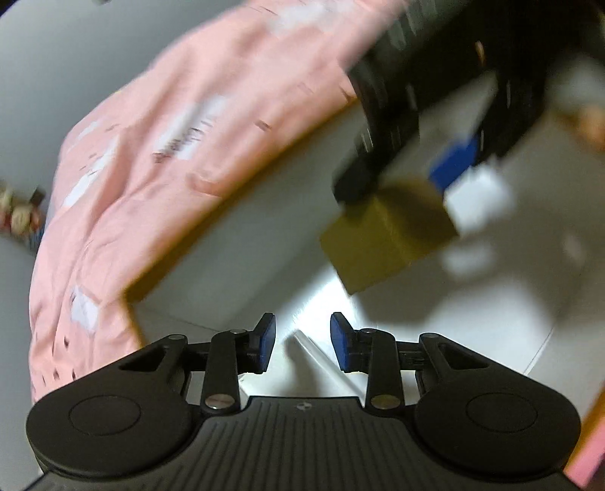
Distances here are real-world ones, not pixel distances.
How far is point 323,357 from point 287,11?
64.5cm

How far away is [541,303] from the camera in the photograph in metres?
0.16

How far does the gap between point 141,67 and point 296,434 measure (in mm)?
1904

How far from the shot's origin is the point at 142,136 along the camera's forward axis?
380mm

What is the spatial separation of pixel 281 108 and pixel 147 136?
0.789 ft

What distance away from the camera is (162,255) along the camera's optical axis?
0.504 ft

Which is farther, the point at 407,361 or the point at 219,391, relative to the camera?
the point at 407,361

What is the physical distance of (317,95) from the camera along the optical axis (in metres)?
0.32

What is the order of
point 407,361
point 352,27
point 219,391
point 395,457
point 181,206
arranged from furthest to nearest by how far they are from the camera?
point 352,27 → point 181,206 → point 407,361 → point 219,391 → point 395,457

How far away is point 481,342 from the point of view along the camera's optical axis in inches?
6.61

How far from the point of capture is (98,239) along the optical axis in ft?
0.99

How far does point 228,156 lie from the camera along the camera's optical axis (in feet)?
1.00

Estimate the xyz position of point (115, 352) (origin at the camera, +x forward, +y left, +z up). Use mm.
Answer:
(217, 182, -98)

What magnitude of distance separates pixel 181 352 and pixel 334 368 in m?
0.12

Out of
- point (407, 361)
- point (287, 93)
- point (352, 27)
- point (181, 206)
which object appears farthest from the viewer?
point (352, 27)

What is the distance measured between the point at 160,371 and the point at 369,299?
170mm

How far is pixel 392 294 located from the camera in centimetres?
20.7

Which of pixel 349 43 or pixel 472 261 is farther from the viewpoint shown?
pixel 349 43

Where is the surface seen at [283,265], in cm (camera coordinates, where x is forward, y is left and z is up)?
(23.7, 1.7, -1.1)

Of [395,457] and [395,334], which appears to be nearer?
[395,457]

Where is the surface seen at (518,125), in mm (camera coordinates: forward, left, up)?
(99, -106, 63)

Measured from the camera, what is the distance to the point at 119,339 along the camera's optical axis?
0.718 feet

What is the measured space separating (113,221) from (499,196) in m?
0.44
